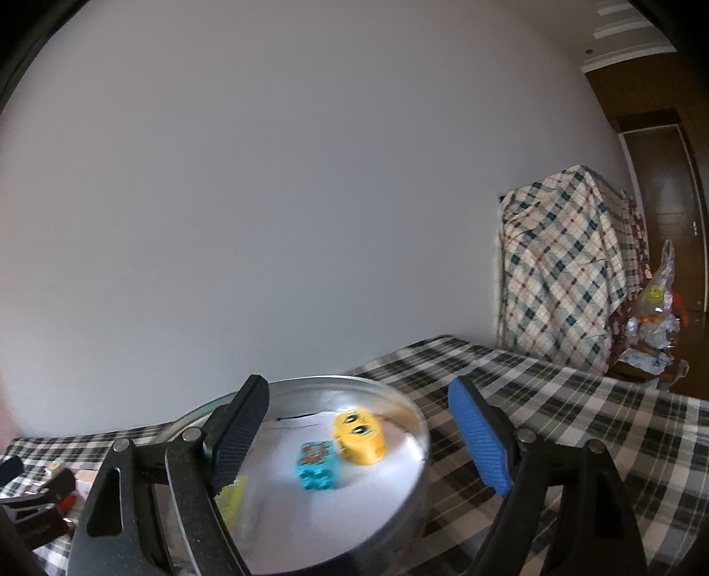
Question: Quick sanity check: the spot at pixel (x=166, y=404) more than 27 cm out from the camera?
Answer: yes

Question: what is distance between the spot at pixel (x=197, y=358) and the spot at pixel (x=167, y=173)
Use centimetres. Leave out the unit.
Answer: 30.7

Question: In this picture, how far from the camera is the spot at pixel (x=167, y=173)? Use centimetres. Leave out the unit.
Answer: 32.5

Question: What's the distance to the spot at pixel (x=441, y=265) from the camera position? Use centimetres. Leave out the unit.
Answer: 53.5

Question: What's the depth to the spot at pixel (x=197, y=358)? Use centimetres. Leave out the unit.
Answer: 37.5

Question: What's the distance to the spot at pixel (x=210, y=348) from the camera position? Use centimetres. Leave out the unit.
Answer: 38.3

